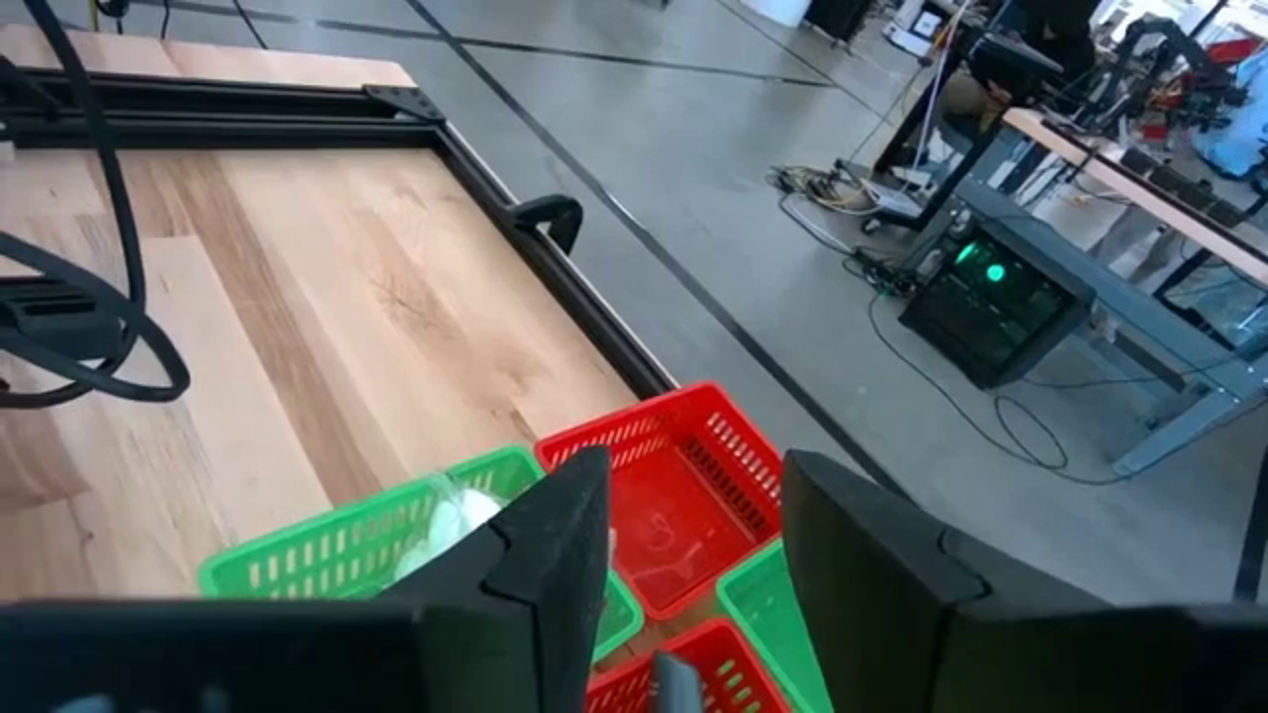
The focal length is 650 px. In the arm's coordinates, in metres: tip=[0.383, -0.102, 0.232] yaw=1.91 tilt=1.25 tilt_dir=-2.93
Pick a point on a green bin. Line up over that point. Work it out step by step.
Green bin: at (327, 557)
Spot straight below the gripper: below the picture
Offset right in the picture ~ -0.080 m
Offset up in the picture ~ 0.093 m
Picture right, in the arm's axes = (cos(yaw), sin(yaw)) = (cos(1.91), sin(1.91)) = (-0.333, 0.943)
Picture up, in the arm's axes = (-sin(yaw), cos(yaw)) = (-0.943, -0.333)
Move = offset right * picture right + offset up * picture up = -0.080 * (-0.333, 0.943) + 0.093 * (-0.943, -0.333) = (-0.061, -0.106) m
New position = tip + move = (0.383, -0.102) + (-0.061, -0.106) = (0.322, -0.208) m
Distance to move = sqrt((-0.061)**2 + (-0.106)**2) = 0.122 m
Lined up before moving (within 0.02 m)? 0.122 >= 0.02, so no
